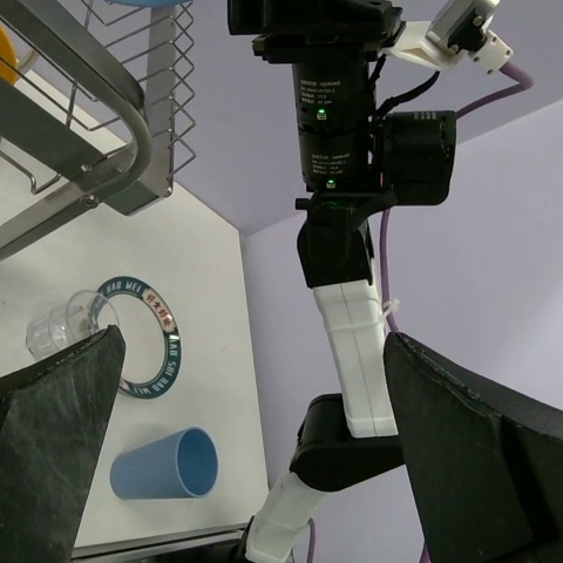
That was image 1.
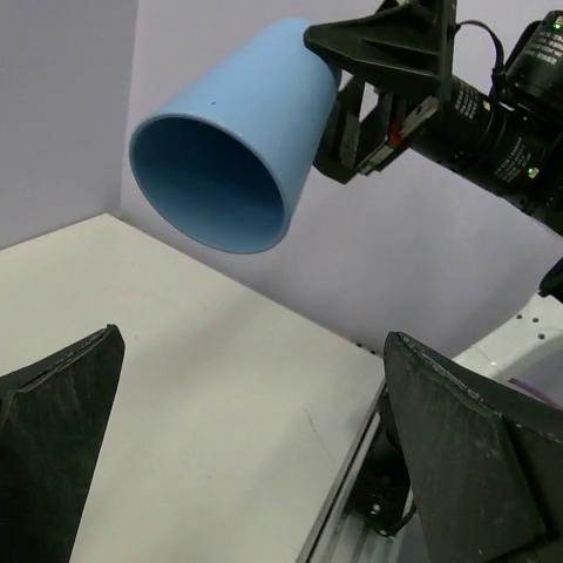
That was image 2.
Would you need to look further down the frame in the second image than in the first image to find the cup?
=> no
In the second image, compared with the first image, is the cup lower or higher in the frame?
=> higher
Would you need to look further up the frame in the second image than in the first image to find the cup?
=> yes
